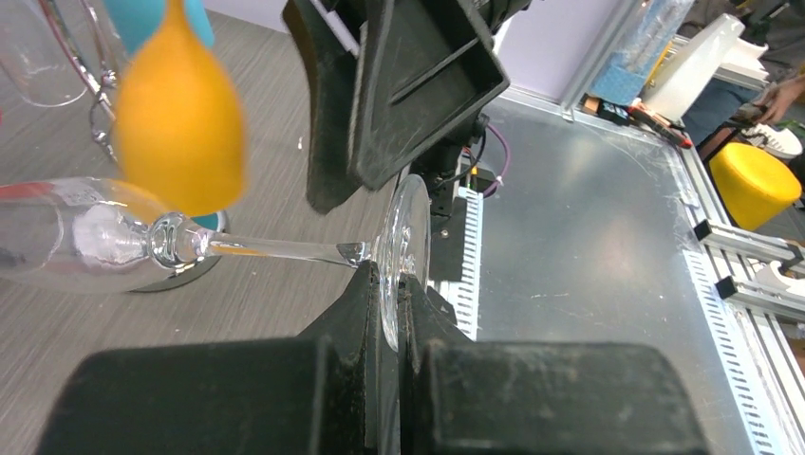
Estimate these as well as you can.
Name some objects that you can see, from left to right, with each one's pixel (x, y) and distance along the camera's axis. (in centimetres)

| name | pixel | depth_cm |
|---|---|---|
| orange plastic object | [179, 133] | 23.9 |
| yellow stool | [754, 186] | 173.8 |

